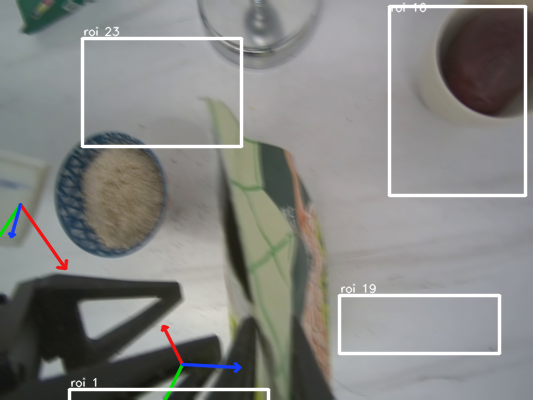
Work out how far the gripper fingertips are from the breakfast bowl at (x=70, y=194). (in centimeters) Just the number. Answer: 25.5
